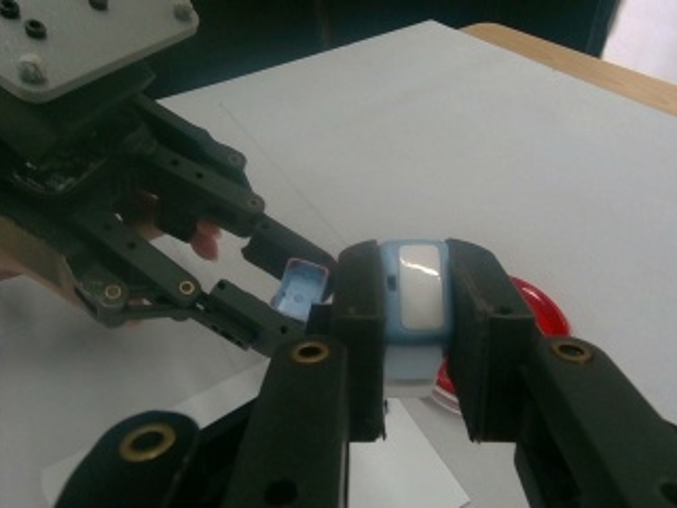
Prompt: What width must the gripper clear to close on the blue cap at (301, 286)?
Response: Approximately 1.7 cm.

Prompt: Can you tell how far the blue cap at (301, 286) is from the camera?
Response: I'd say 17.9 cm.

